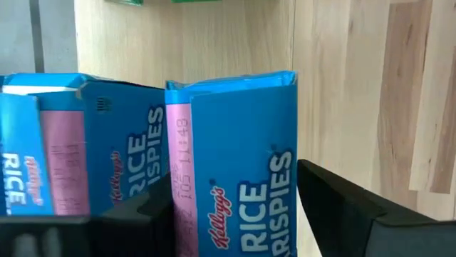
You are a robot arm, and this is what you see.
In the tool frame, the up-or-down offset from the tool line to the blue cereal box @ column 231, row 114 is 3.9 centimeters up.
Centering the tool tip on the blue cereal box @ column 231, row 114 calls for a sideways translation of 0.9 centimeters left.
